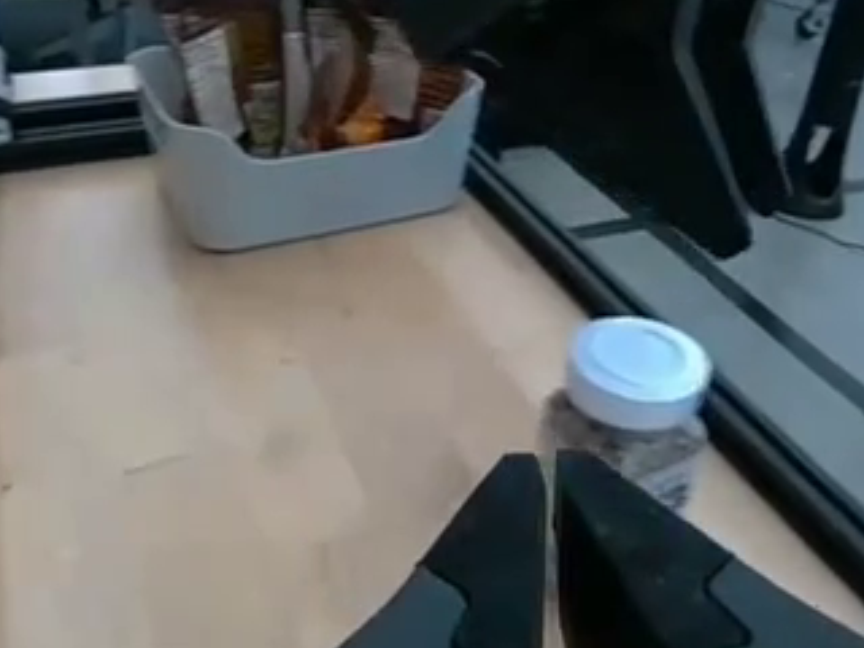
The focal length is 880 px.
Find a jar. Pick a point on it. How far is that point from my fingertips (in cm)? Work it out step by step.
Where the fingertips would meet: pixel (538, 490), depth ≈ 10.9 cm
Jar: pixel (625, 403), depth ≈ 26.5 cm
Ahead = object depth - fingertip depth = 26.5 - 10.9 = 15.6 cm
Right of the fingertips ≈ 4.1 cm
Down from the fingertips ≈ 0.0 cm
Total distance = √(ahead² + right² + down²) = √(15.6² + 4.1² + 0.0²) = 16.1 cm
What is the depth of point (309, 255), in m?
0.520
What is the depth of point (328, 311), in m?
0.475
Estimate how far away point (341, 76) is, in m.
0.529
